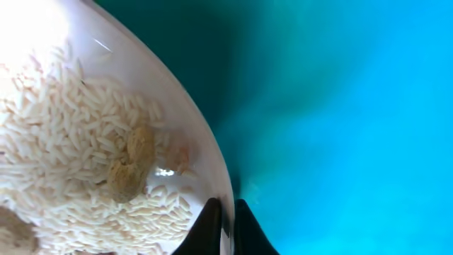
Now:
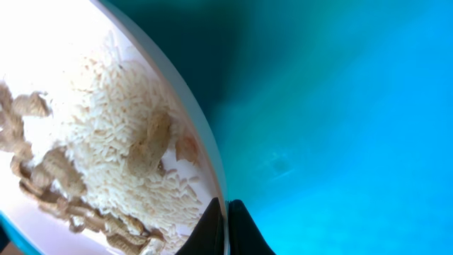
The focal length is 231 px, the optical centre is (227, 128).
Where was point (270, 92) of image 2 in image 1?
[229, 126]
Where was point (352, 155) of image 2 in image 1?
[335, 196]
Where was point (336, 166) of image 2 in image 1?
[317, 210]
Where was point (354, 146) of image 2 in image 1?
[337, 185]
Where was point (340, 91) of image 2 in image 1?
[316, 121]
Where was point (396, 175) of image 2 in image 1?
[385, 214]
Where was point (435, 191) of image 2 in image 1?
[428, 228]
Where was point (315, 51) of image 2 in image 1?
[283, 72]
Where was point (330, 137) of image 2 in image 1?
[307, 176]
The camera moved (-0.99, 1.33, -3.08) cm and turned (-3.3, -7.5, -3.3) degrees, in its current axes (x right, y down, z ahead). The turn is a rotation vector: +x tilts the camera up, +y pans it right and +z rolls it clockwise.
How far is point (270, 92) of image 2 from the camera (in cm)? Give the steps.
Same point in image 1: (229, 126)
Lens distortion: small
Without the rotation = (229, 126) rotated by (3.3, 7.5, 3.3) degrees = (260, 114)
Shift in y = 114 - 92 = 22 px
Pixels from centre = 114 - 128 = -14 px
Depth = (focal length · move down - pixels from centre · move ahead) / shift = (231 · 1.33 - (-14) · (-3.08)) / 22 = (307.23 - 43.12) / 22 = 264.11 / 22 = 12.0 cm
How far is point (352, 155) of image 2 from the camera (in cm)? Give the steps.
Same point in image 1: (335, 196)
Lens distortion: small
Without the rotation = (335, 196) rotated by (3.3, 7.5, 3.3) degrees = (368, 193)
Shift in y = 193 - 155 = 38 px
Pixels from centre = 193 - 128 = 65 px
Depth = (focal length · move down - pixels from centre · move ahead) / shift = (231 · 1.33 - 65 · (-3.08)) / 38 = (307.23 - (-200.2)) / 38 = 507.43 / 38 = 13.4 cm
